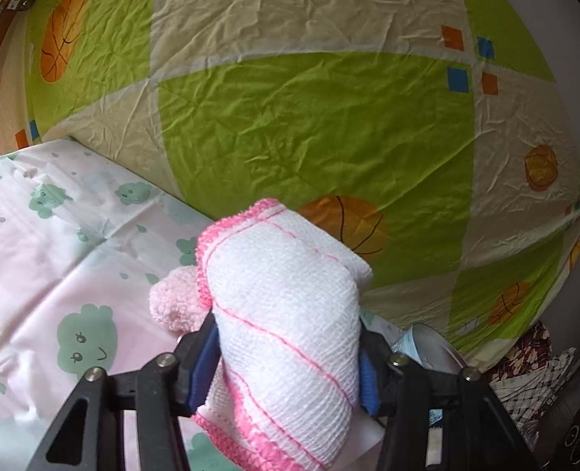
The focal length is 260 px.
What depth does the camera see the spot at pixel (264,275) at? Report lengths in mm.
approx. 107 mm

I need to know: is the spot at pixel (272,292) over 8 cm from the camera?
yes

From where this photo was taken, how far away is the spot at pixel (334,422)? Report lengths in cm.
approx. 7.1 cm

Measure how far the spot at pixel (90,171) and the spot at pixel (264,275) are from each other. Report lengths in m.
approx. 0.315 m

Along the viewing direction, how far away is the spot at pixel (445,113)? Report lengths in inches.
approx. 10.5 in

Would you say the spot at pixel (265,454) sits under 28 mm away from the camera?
no

